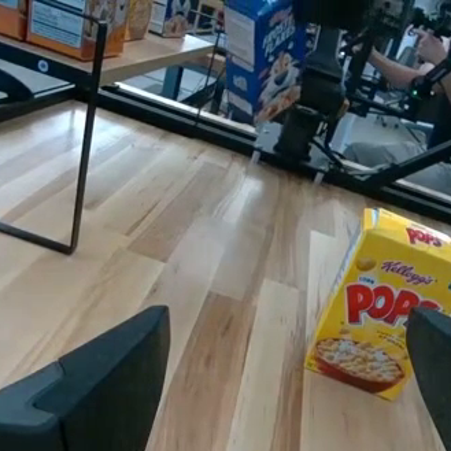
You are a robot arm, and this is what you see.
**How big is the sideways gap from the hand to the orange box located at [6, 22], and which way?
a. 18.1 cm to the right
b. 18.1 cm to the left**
b

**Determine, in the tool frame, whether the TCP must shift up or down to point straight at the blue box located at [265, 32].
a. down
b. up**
b

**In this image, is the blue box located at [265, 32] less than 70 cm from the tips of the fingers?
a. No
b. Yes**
b

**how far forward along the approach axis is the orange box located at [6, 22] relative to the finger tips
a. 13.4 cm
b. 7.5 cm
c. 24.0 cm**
c

